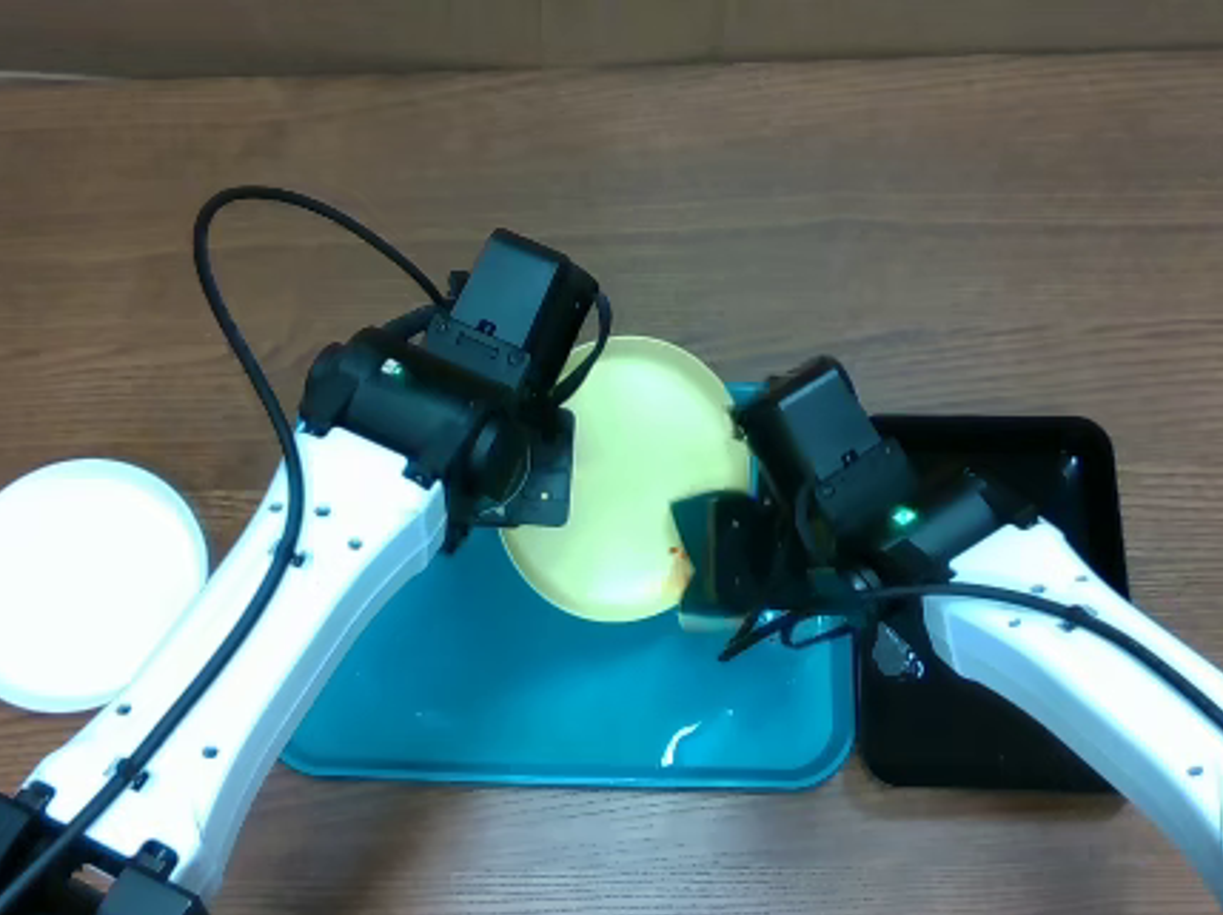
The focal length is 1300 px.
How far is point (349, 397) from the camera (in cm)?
51.5
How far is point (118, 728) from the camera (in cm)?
43.6
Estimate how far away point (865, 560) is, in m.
0.60
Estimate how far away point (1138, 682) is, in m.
0.49
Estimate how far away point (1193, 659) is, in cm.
49.1
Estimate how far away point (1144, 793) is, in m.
0.49
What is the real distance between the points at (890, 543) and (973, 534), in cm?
3.5
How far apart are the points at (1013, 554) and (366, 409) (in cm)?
27.7
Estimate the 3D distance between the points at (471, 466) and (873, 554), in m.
0.19
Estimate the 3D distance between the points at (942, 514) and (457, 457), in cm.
22.1
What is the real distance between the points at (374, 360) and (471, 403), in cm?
4.4
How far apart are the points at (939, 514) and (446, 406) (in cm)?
22.6
